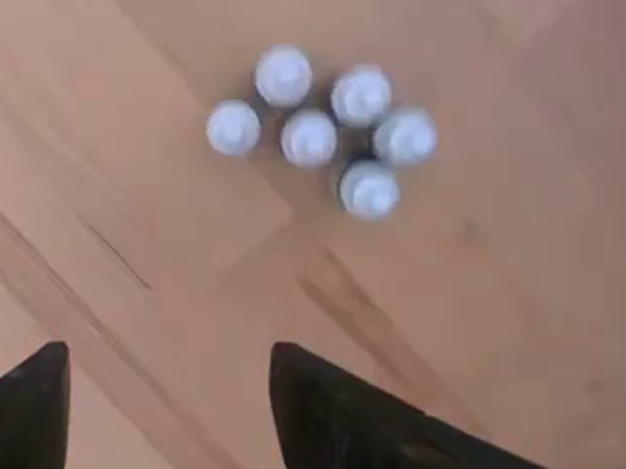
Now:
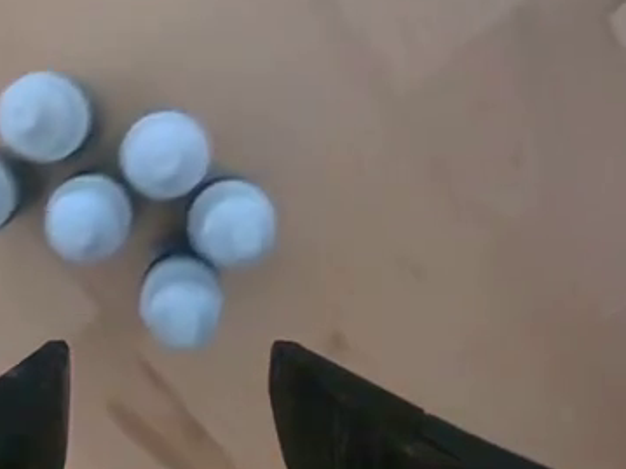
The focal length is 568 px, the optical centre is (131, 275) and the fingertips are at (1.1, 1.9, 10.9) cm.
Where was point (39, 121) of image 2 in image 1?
[288, 77]
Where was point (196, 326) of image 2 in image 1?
[381, 203]
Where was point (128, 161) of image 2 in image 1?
[336, 101]
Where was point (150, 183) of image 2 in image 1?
[357, 113]
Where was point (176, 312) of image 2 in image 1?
[368, 194]
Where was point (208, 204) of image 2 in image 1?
[393, 125]
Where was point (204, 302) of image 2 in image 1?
[386, 187]
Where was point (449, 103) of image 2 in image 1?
[560, 51]
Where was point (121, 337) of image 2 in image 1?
[305, 229]
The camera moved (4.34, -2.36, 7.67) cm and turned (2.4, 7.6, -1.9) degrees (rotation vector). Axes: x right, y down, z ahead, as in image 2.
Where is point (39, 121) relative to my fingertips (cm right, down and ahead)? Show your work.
Same point in image 1: (288, 77)
Lens distortion: small
Without the rotation = (288, 77) rotated by (-2.4, -7.6, 1.9) degrees = (214, 112)
Parallax in x = 214 - 39 = 175 px
Pixels from centre = 214 - 131 = 83 px
Depth = (focal length * move right - pixels from centre * move ahead) / parallax = (568 * 4.34 - 83 * 7.67) / 175 = (2465.12 - 636.61) / 175 = 1828.51 / 175 = 10.4 cm
Right of the camera = (x - centre x) * depth / focal length = (39 - 131) * 10.4 / 568 = -1.7 cm
Down from the camera = (y - centre y) * depth / focal length = (121 - 275) * 10.4 / 568 = -2.8 cm
From the fingertips = (right, down, depth) - fingertips = (-1.7, -2.8, 10.4) - (1.1, 1.9, 10.9) = (-2.8, -4.7, -0.5) cm
Between the fingers? no
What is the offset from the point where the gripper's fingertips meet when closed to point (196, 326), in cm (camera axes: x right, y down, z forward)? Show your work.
Same point in image 1: (381, 203)
Lens distortion: small
Without the rotation = (381, 203) rotated by (-2.4, -7.6, 1.9) degrees = (296, 237)
Parallax in x = 296 - 196 = 100 px
Pixels from centre = 296 - 131 = 165 px
Depth = (focal length * move right - pixels from centre * move ahead) / parallax = (568 * 4.34 - 165 * 7.67) / 100 = (2465.12 - 1265.55) / 100 = 1199.57 / 100 = 12.0 cm
Right of the camera = (x - centre x) * depth / focal length = (196 - 131) * 12.0 / 568 = 1.4 cm
Down from the camera = (y - centre y) * depth / focal length = (326 - 275) * 12.0 / 568 = 1.1 cm
From the fingertips = (right, down, depth) - fingertips = (1.4, 1.1, 12.0) - (1.1, 1.9, 10.9) = (0.3, -0.8, 1.1) cm
Between the fingers? maybe
